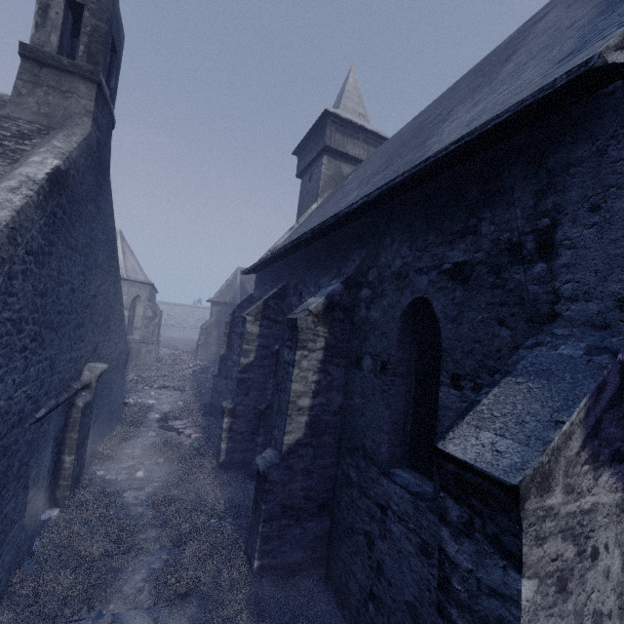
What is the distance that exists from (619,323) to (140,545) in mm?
8254

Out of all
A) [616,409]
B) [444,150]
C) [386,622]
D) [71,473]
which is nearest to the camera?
[616,409]

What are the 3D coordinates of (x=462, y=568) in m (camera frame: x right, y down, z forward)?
(1.05, 1.79, 2.18)

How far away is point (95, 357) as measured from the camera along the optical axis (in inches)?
346

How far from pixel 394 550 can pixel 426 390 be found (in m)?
2.26

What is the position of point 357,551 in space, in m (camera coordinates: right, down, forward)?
(0.75, 3.94, 5.14)

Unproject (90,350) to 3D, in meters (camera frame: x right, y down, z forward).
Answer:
(-5.88, 1.02, 8.27)

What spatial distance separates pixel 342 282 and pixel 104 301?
23.6ft

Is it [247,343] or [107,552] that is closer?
[107,552]

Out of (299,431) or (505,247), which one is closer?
(505,247)

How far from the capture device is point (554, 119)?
3131 millimetres

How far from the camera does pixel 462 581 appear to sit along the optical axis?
217cm

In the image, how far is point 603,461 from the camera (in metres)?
2.17

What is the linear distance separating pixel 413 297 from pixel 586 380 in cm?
259

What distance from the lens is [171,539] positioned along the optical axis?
6543 mm

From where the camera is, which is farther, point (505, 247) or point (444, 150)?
point (444, 150)

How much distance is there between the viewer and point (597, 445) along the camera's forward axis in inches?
84.4

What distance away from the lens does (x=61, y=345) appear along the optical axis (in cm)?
611

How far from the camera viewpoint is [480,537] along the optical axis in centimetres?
208

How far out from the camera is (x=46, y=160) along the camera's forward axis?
16.1ft

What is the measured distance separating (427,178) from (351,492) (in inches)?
209

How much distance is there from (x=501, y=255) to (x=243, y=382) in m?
8.03

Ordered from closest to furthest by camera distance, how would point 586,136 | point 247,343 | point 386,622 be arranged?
point 586,136 → point 386,622 → point 247,343
